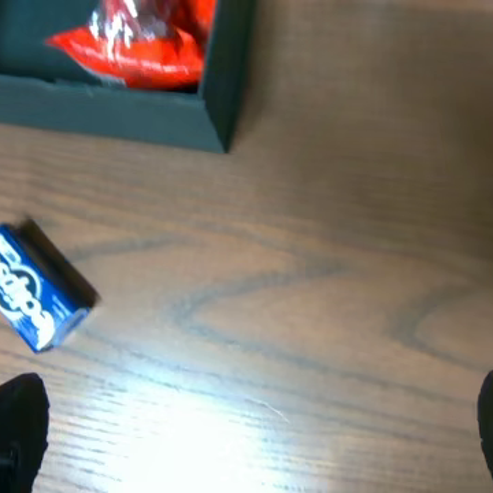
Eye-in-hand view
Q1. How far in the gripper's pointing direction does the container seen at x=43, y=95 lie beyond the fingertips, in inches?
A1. Roughly 7.0 in.

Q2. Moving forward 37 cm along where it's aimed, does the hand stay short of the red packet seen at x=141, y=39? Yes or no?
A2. No.

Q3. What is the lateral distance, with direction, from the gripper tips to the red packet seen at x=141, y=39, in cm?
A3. Left 6.5 cm.

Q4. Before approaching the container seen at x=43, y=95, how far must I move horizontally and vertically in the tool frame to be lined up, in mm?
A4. Left 117 mm; up 45 mm.

